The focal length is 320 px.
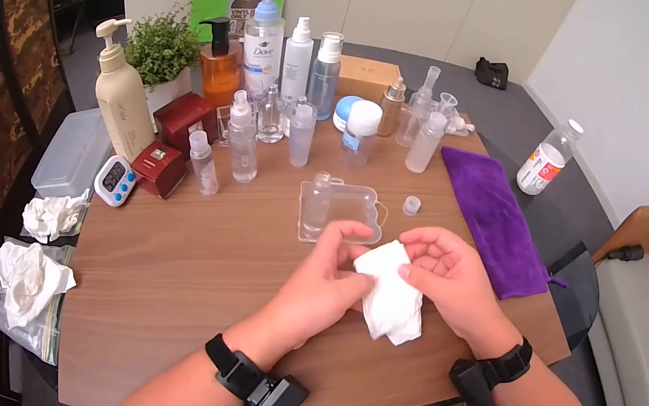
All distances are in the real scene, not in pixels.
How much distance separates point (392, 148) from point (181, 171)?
359 millimetres

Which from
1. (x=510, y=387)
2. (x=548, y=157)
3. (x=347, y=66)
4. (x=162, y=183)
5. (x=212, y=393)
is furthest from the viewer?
(x=347, y=66)

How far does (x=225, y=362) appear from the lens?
24.3cm

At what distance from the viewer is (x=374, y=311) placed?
31.8 centimetres

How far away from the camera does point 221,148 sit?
19.84 inches

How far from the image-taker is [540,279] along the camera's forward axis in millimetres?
412

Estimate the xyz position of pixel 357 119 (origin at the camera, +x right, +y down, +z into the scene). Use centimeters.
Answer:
(4.5, -12.1, 44.1)

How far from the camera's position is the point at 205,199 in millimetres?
433

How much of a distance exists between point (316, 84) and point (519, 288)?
477 millimetres

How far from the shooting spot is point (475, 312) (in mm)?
278

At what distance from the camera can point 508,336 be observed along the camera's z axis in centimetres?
27.2

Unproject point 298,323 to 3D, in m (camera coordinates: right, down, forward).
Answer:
(-0.026, 0.106, 0.268)

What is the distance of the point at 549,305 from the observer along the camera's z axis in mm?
383

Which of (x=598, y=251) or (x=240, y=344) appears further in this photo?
(x=598, y=251)

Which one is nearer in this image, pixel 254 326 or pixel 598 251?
pixel 254 326

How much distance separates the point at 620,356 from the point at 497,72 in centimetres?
247.7

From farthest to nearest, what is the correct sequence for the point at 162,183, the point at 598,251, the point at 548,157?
the point at 598,251 → the point at 548,157 → the point at 162,183

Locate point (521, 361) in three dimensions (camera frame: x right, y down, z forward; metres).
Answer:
(0.210, 0.173, 0.262)

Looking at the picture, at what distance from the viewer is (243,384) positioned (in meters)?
0.241

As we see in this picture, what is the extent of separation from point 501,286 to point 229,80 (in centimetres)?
52.5

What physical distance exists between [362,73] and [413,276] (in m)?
0.480

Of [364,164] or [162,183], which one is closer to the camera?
[162,183]

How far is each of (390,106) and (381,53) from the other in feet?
6.188
